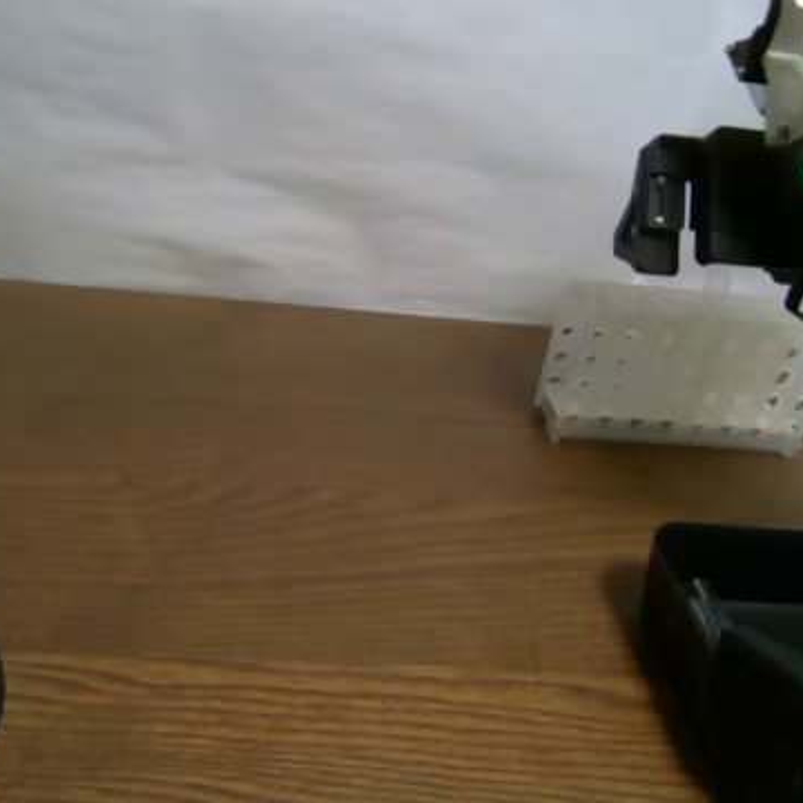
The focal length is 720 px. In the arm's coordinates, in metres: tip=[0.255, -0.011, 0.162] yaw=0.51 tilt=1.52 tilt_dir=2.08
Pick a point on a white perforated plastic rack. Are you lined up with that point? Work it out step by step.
White perforated plastic rack: pixel (688, 382)
Spot straight below the gripper: below the picture
Error right in the picture ≈ 0.222 m
Error up in the picture ≈ 0.357 m
Picture right, in the arm's axes = (cos(yaw), sin(yaw)) = (cos(0.51), sin(0.51)) = (0.873, 0.488)
Picture up, in the arm's axes = (-sin(yaw), cos(yaw)) = (-0.488, 0.873)
Move = error right · picture right + error up · picture up = 0.222 · (0.873, 0.488) + 0.357 · (-0.488, 0.873) = (0.020, 0.420) m
New position = tip + move = (0.255, -0.011) + (0.020, 0.420) = (0.275, 0.409) m
Length of the move = √(0.020² + 0.420²) = 0.420 m
Lined up (within 0.02 m)? 0.420 ≥ 0.02, so no
